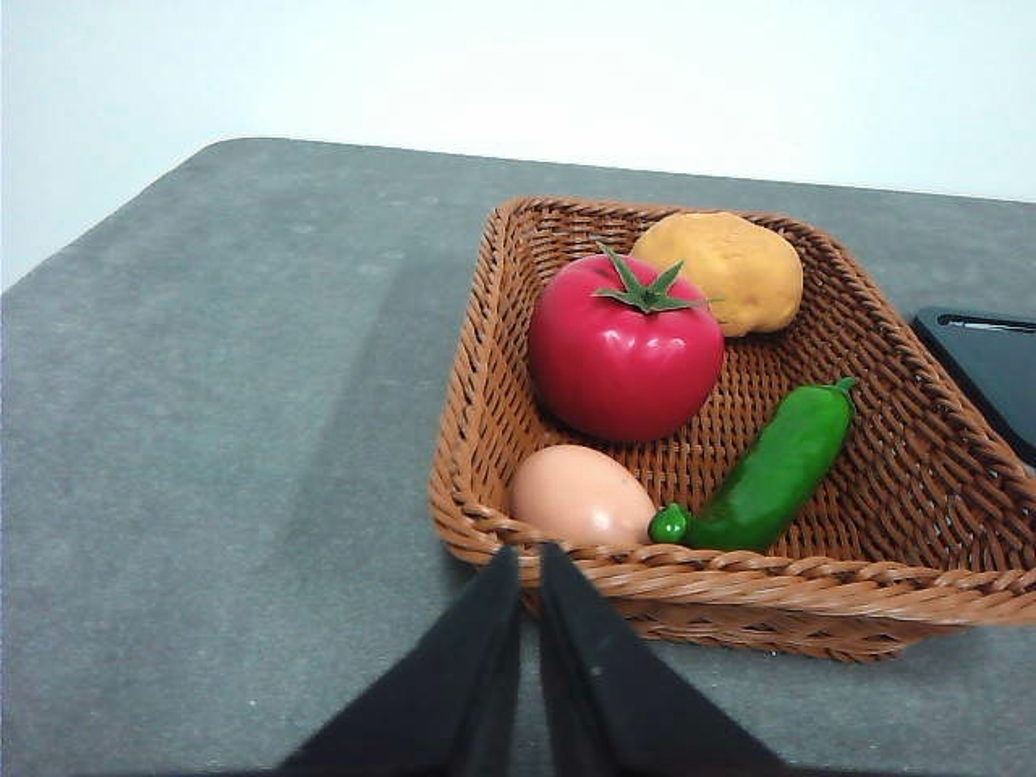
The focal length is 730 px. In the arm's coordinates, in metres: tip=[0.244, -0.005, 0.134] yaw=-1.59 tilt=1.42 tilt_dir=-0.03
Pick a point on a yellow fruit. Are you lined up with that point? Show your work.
Yellow fruit: pixel (747, 267)
Going straight down, the gripper lands: below the image
Offset right in the image ≈ 0.113 m
Offset up in the image ≈ 0.266 m
Image right, in the arm's axes = (cos(yaw), sin(yaw)) = (cos(-1.59), sin(-1.59)) = (-0.019, -1.000)
Image up, in the arm's axes = (-sin(yaw), cos(yaw)) = (1.000, -0.019)
Move = offset right · image right + offset up · image up = 0.113 · (-0.019, -1.000) + 0.266 · (1.000, -0.019) = (0.264, -0.118) m
New position = tip + move = (0.244, -0.005) + (0.264, -0.118) = (0.508, -0.123) m
Distance to move = √(0.264² + (-0.118)²) = 0.289 m
Lined up (within 0.02 m)? 0.289 ≥ 0.02, so no
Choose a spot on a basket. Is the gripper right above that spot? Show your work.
Basket: pixel (912, 546)
Going straight down, the gripper lands: below the image
Offset right in the image ≈ 0.143 m
Offset up in the image ≈ 0.113 m
Image right, in the arm's axes = (cos(yaw), sin(yaw)) = (cos(-1.59), sin(-1.59)) = (-0.019, -1.000)
Image up, in the arm's axes = (-sin(yaw), cos(yaw)) = (1.000, -0.019)
Move = offset right · image right + offset up · image up = 0.143 · (-0.019, -1.000) + 0.113 · (1.000, -0.019) = (0.110, -0.145) m
New position = tip + move = (0.244, -0.005) + (0.110, -0.145) = (0.354, -0.150) m
Distance to move = √(0.110² + (-0.145)²) = 0.182 m
Lined up (within 0.02 m)? 0.182 ≥ 0.02, so no
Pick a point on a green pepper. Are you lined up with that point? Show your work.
Green pepper: pixel (774, 478)
Going straight down, the gripper lands: below the image
Offset right in the image ≈ 0.094 m
Offset up in the image ≈ 0.128 m
Image right, in the arm's axes = (cos(yaw), sin(yaw)) = (cos(-1.59), sin(-1.59)) = (-0.019, -1.000)
Image up, in the arm's axes = (-sin(yaw), cos(yaw)) = (1.000, -0.019)
Move = offset right · image right + offset up · image up = 0.094 · (-0.019, -1.000) + 0.128 · (1.000, -0.019) = (0.126, -0.096) m
New position = tip + move = (0.244, -0.005) + (0.126, -0.096) = (0.370, -0.101) m
Distance to move = √(0.126² + (-0.096)²) = 0.158 m
Lined up (within 0.02 m)? 0.158 ≥ 0.02, so no
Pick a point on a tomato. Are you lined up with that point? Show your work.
Tomato: pixel (624, 335)
Going straight down, the gripper lands: below the image
Offset right in the image ≈ 0.038 m
Offset up in the image ≈ 0.169 m
Image right, in the arm's axes = (cos(yaw), sin(yaw)) = (cos(-1.59), sin(-1.59)) = (-0.019, -1.000)
Image up, in the arm's axes = (-sin(yaw), cos(yaw)) = (1.000, -0.019)
Move = offset right · image right + offset up · image up = 0.038 · (-0.019, -1.000) + 0.169 · (1.000, -0.019) = (0.168, -0.041) m
New position = tip + move = (0.244, -0.005) + (0.168, -0.041) = (0.412, -0.046) m
Distance to move = √(0.168² + (-0.041)²) = 0.173 m
Lined up (within 0.02 m)? 0.173 ≥ 0.02, so no
